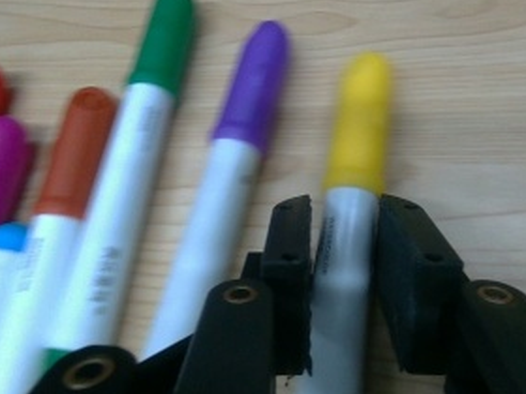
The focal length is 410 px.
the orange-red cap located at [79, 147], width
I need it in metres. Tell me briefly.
0.014 m, roughly.
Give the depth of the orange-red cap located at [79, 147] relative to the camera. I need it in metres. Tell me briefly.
Estimated at 0.126 m.
